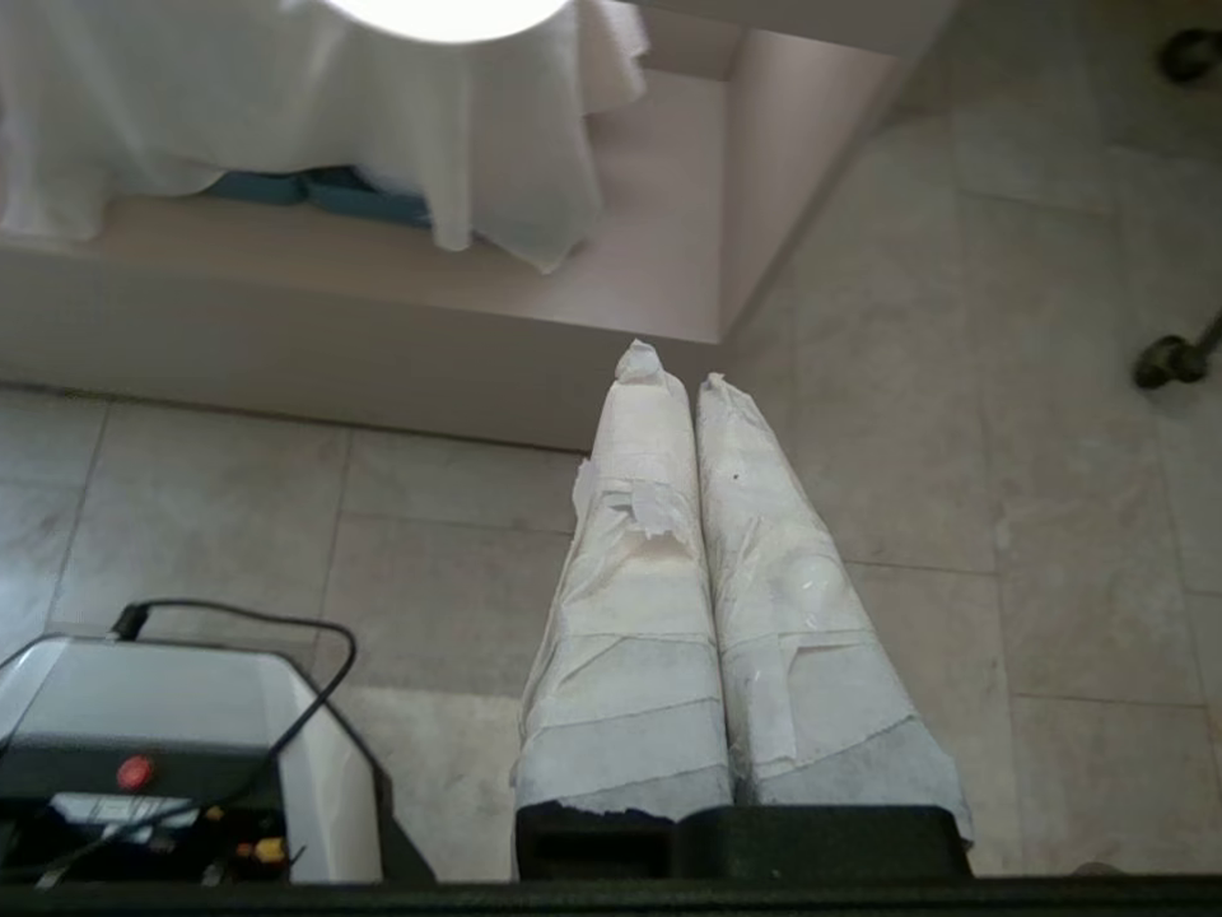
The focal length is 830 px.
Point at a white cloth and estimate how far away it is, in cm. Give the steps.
Location: (164, 93)
Edge pixels: (1, 135), (584, 135)
Apparent span = 584 - 1 = 583 px
Physical span ~ 51.3 cm
Depth = focal length * physical span / apparent span = 830 * 51.3 / 583 = 73.0 cm
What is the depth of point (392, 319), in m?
0.85
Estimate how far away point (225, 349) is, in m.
0.94
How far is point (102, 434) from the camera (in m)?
1.13
